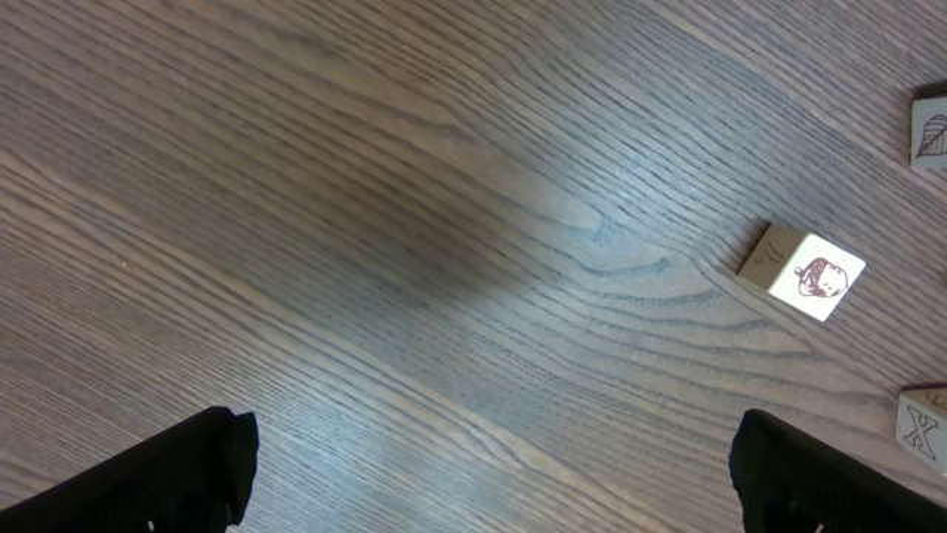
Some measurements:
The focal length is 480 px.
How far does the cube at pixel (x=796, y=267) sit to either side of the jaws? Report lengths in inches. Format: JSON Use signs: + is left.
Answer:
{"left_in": -5.5}
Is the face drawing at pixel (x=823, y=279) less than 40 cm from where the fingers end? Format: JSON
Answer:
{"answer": true}
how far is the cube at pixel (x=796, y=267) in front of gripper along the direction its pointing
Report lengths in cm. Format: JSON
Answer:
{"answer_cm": 11.5}
